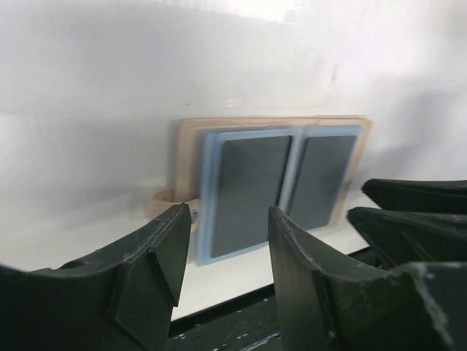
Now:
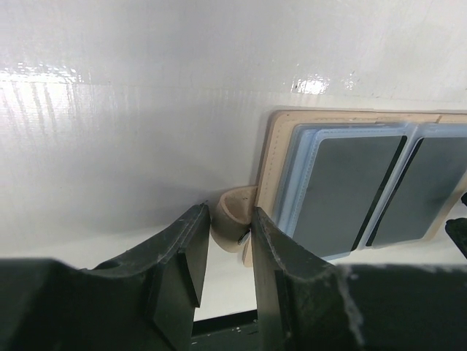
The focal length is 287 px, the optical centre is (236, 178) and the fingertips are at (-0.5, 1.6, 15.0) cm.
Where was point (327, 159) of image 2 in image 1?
[231, 157]
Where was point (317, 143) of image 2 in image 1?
[220, 144]
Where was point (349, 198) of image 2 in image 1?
[256, 192]
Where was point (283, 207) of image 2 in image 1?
[200, 204]
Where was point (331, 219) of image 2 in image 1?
[244, 212]
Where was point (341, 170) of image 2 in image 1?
[244, 167]
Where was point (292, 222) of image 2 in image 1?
[211, 218]
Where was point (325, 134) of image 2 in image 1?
[225, 137]
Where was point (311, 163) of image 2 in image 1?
[218, 162]
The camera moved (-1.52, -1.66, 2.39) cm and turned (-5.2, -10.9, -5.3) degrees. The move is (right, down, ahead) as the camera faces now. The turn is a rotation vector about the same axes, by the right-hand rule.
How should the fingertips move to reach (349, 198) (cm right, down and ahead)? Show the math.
Match in image 1: (256, 192)
Lens distortion: small
Without the rotation = (256, 192) rotated by (5.2, 10.9, 5.3) degrees = (312, 170)
Parallax in x = 312 − 349 = -37 px
Pixels from centre = 312 − 236 = 76 px
Depth = (focal length × move right − pixels from centre × move ahead) / parallax = (287 × (-1.52) − 76 × 2.39) / (-37) = (-436.24 − 181.64) / (-37) = -617.88 / (-37) = 16.7 cm
Right of the camera = (x − centre x) × depth / focal length = (349 − 236) × 16.7 / 287 = 6.6 cm
Down from the camera = (y − centre y) × depth / focal length = (198 − 178) × 16.7 / 287 = 1.2 cm
From the fingertips = (right, down, depth) − fingertips = (6.6, 1.2, 16.7) − (-0.5, 1.6, 15.0) = (7.1, -0.4, 1.7) cm
If I closed now, would that point be between the fingertips? no
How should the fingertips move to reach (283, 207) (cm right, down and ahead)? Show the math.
Match in image 1: (200, 204)
Lens distortion: small
Without the rotation = (200, 204) rotated by (5.2, 10.9, 5.3) degrees = (254, 177)
Parallax in y = 177 − 207 = -30 px
Pixels from centre = 177 − 178 = -1 px
Depth = (focal length × move down − pixels from centre × move ahead) / parallax = (287 × (-1.66) − (-1) × 2.39) / (-30) = (-476.42 − (-2.39)) / (-30) = -474.03 / (-30) = 15.8 cm
Right of the camera = (x − centre x) × depth / focal length = (283 − 236) × 15.8 / 287 = 2.6 cm
Down from the camera = (y − centre y) × depth / focal length = (207 − 178) × 15.8 / 287 = 1.6 cm
From the fingertips = (right, down, depth) − fingertips = (2.6, 1.6, 15.8) − (-0.5, 1.6, 15.0) = (3.1, 0.0, 0.8) cm
If I closed now, would that point be between the fingertips? maybe
